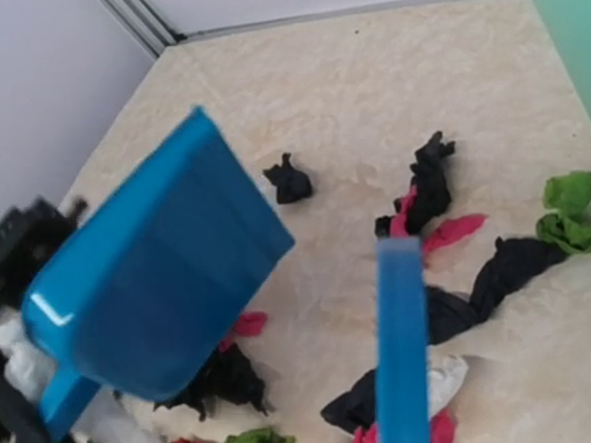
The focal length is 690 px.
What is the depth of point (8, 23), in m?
0.741
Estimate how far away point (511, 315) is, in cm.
40.6
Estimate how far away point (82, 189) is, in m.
0.768
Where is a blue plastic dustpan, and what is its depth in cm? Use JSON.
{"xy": [140, 294], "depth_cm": 26.2}
